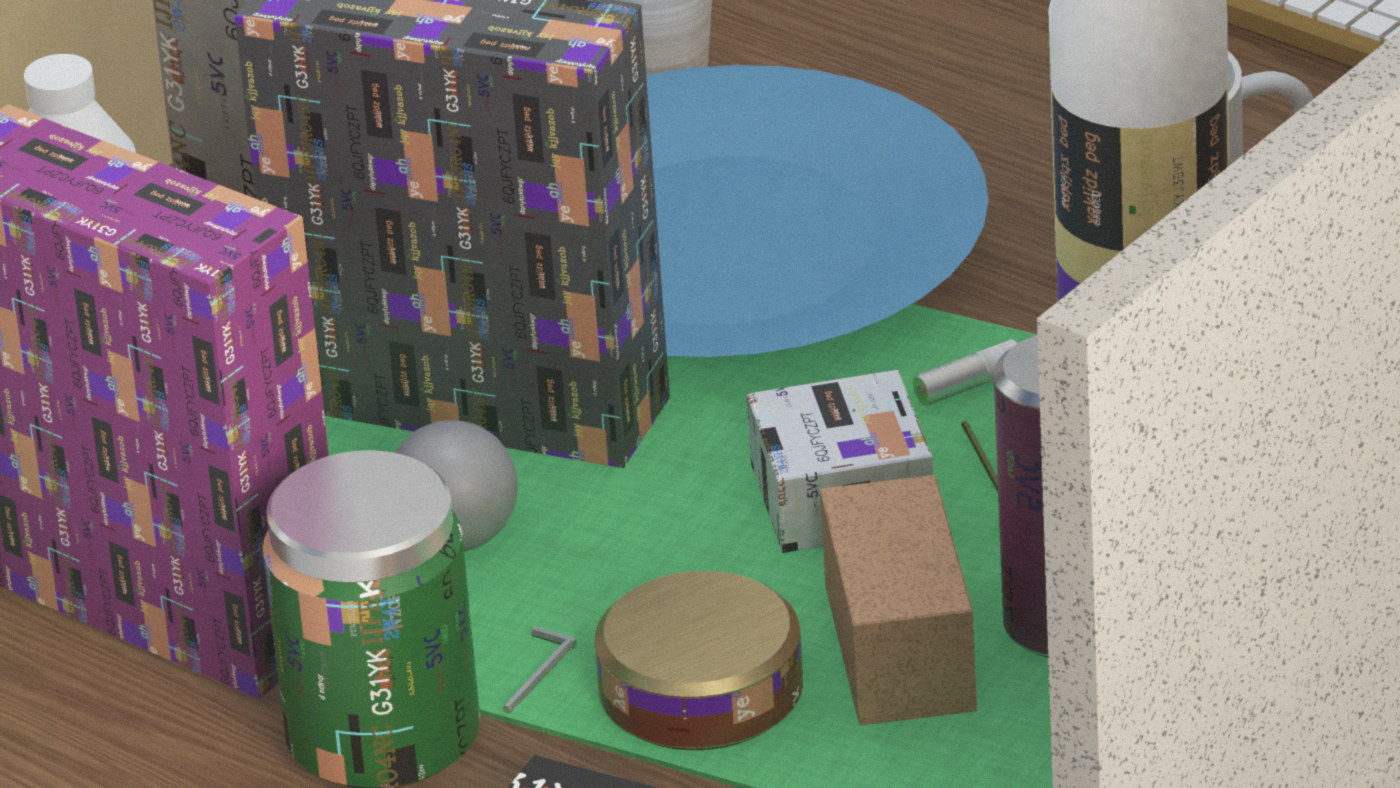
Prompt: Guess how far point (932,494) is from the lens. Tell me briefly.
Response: About 2.69 metres.

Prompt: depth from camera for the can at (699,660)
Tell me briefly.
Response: Somewhere near 2.63 metres.

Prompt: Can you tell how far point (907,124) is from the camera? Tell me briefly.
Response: Close to 2.99 metres.

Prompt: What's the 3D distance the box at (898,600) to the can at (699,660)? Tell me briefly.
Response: About 0.09 metres.

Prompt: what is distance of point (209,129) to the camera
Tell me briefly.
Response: 2.98 metres from the camera.

